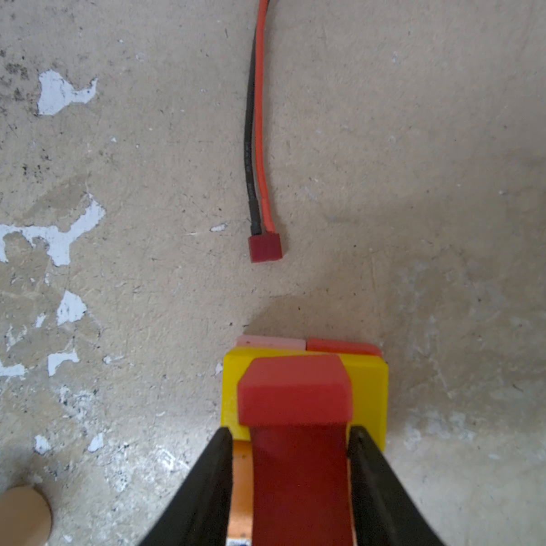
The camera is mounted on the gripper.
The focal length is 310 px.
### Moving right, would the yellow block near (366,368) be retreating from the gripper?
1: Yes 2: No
1: Yes

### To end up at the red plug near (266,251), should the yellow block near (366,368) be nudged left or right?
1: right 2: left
2: left

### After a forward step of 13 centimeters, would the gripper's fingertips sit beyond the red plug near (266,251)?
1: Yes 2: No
1: Yes

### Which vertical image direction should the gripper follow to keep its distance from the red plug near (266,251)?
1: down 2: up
1: down

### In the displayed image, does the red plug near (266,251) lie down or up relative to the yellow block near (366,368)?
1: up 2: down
1: up

